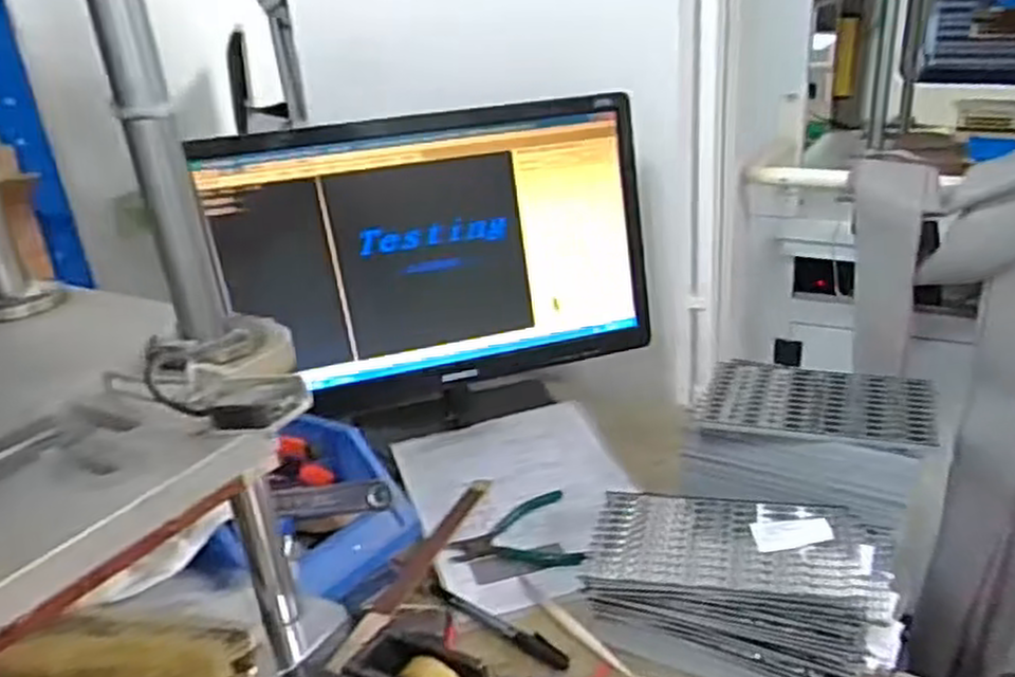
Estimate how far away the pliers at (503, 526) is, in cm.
76.0
